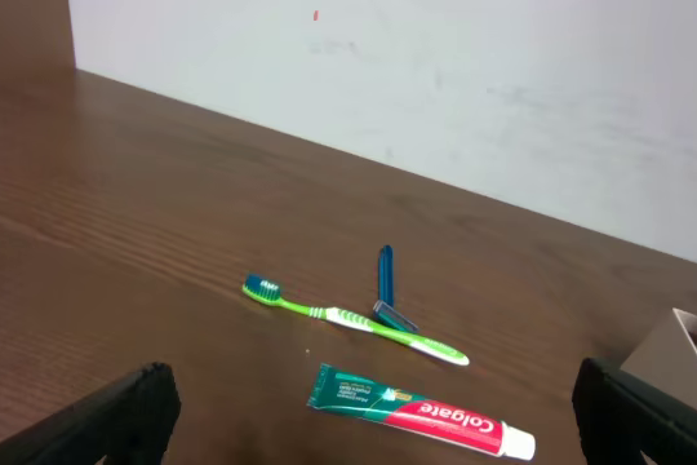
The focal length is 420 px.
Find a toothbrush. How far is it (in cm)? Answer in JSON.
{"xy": [261, 289], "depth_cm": 32.8}
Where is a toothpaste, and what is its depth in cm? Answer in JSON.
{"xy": [346, 394], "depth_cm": 26.8}
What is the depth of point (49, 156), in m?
0.426
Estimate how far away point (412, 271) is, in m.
0.414
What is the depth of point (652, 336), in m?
0.295
